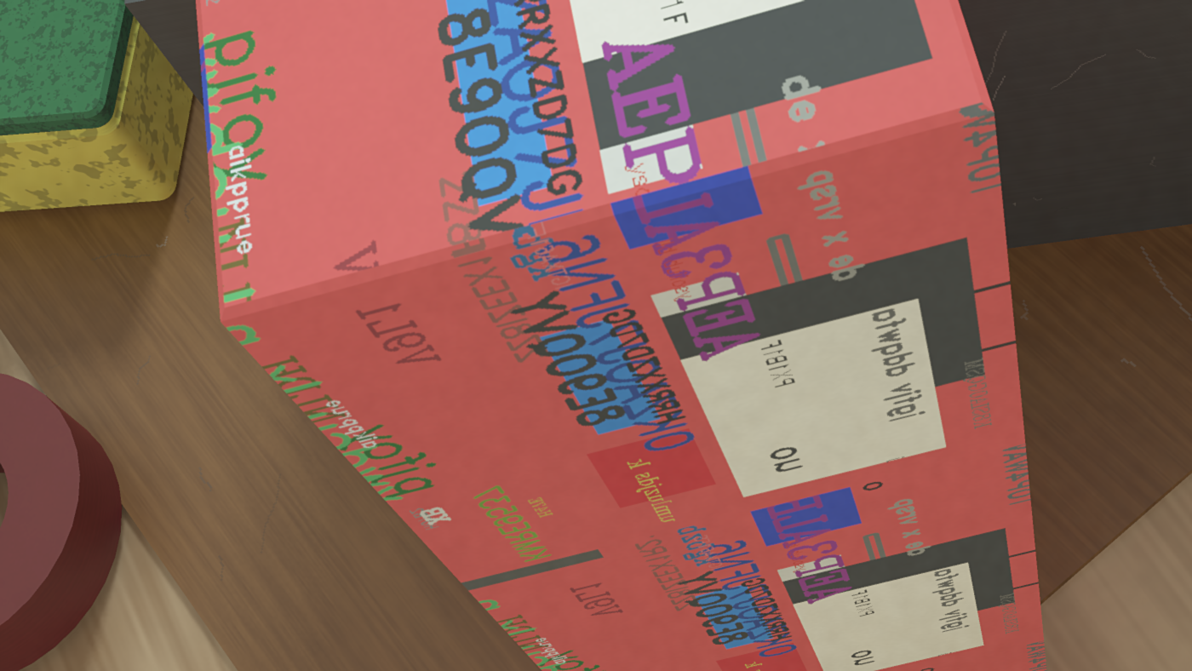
Tell me the distance from the camera to pixel [973, 653]. Use inches. Round it. Number only. 11
Of the two, pixel [15, 648] and pixel [685, 444], which one is farther back? pixel [15, 648]
delta depth pixel [1107, 227] vs pixel [642, 81], in inches? Round it. Number only. 8
How much distance separates the camera from pixel [335, 561], in inches? Round it. Number only. 15
Pixel [685, 444] from pixel [642, 81], distance, in inches? Round it. Number only. 2
